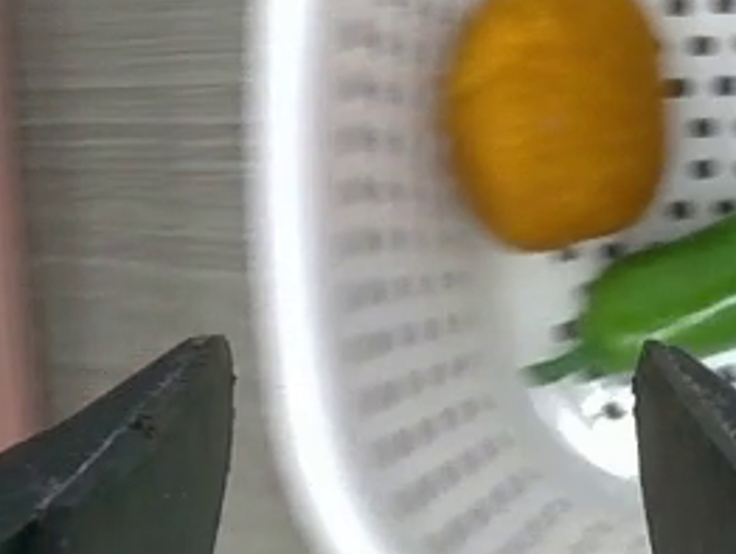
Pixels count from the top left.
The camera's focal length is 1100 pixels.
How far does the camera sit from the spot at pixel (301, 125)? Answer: Roughly 23.2cm.
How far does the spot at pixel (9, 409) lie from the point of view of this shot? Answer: Roughly 34.5cm.
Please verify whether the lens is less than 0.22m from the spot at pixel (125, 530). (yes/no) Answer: Yes.
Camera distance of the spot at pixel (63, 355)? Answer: Roughly 35.9cm.
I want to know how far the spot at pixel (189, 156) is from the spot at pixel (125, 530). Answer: Roughly 24.7cm.
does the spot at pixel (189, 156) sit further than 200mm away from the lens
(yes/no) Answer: Yes.
